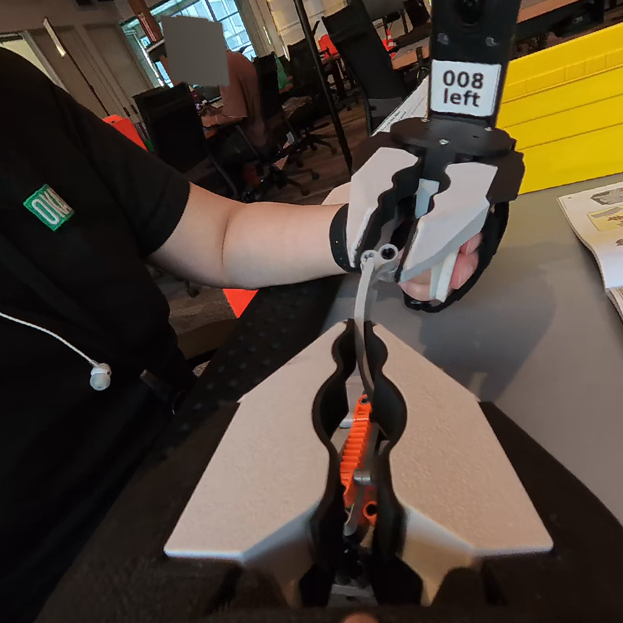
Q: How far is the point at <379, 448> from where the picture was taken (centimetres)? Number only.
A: 18.2
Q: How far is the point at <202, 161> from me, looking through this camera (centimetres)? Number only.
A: 268.4
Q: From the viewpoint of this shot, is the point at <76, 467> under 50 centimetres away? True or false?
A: True.
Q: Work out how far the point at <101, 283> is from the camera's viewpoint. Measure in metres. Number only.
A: 0.354
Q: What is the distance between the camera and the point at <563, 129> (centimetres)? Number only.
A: 39.6
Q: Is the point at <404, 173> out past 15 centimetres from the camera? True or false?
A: True.
